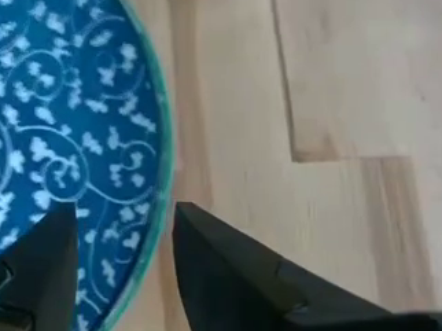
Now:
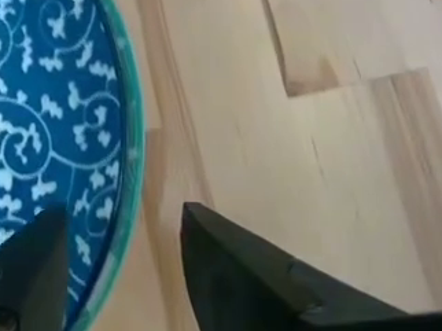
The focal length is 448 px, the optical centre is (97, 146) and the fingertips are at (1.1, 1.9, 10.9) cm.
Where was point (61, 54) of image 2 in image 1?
[107, 100]
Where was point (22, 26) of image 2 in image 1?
[75, 69]
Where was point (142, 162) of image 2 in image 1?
[166, 204]
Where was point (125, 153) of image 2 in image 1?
[155, 196]
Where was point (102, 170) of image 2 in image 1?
[132, 207]
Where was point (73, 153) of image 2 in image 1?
[107, 187]
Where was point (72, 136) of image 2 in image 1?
[108, 173]
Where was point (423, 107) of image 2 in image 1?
[403, 189]
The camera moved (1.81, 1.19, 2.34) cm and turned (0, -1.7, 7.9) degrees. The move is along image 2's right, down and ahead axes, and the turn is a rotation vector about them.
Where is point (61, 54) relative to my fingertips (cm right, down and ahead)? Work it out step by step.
Same point in image 1: (107, 100)
Lens distortion: small
Without the rotation = (107, 100) rotated by (0, 1.7, -7.9) degrees = (114, 98)
Shift in x = 114 - 61 = 53 px
Pixels from centre = 114 - 97 = 17 px
Depth = (focal length · move right - pixels from centre · move ahead) / shift = (448 · 1.81 - 17 · 2.34) / 53 = (810.88 - 39.78) / 53 = 771.1 / 53 = 14.5 cm
Right of the camera = (x - centre x) · depth / focal length = (61 - 97) · 14.5 / 448 = -1.2 cm
Down from the camera = (y - centre y) · depth / focal length = (54 - 146) · 14.5 / 448 = -3.0 cm
From the fingertips = (right, down, depth) - fingertips = (-1.2, -3.0, 14.5) - (1.1, 1.9, 10.9) = (-2.3, -4.9, 3.6) cm
Would closing now pinch that exact spot? no
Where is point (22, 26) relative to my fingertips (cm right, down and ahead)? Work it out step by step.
Same point in image 1: (75, 69)
Lens distortion: small
Without the rotation = (75, 69) rotated by (0, 1.7, -7.9) degrees = (78, 72)
Shift in x = 78 - 22 = 56 px
Pixels from centre = 78 - 97 = -19 px
Depth = (focal length · move right - pixels from centre · move ahead) / shift = (448 · 1.81 - (-19) · 2.34) / 56 = (810.88 - (-44.46)) / 56 = 855.34 / 56 = 15.3 cm
Right of the camera = (x - centre x) · depth / focal length = (22 - 97) · 15.3 / 448 = -2.6 cm
Down from the camera = (y - centre y) · depth / focal length = (26 - 146) · 15.3 / 448 = -4.1 cm
From the fingertips = (right, down, depth) - fingertips = (-2.6, -4.1, 15.3) - (1.1, 1.9, 10.9) = (-3.7, -6.0, 4.4) cm
Would closing now pinch that exact spot? no
